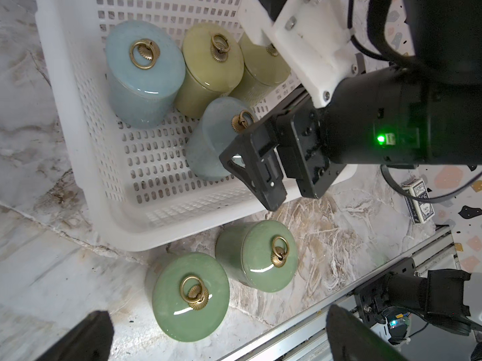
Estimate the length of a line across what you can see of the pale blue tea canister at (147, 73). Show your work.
True span ~ 7.6 cm
Endpoints: (107, 76), (184, 71)
Apparent span = sqrt((184 - 107)**2 + (76 - 71)**2) = 77 px
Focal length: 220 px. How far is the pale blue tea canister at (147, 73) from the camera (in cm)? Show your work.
Depth = focal length * true span / apparent span = 220 * 7.6 / 77 = 21.7 cm
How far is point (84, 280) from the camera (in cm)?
25.8
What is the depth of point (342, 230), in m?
0.439
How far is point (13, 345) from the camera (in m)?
0.226
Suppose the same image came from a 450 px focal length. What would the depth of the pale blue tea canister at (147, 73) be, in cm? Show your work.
Depth = focal length * true span / apparent span = 450 * 7.6 / 77 = 44.4 cm
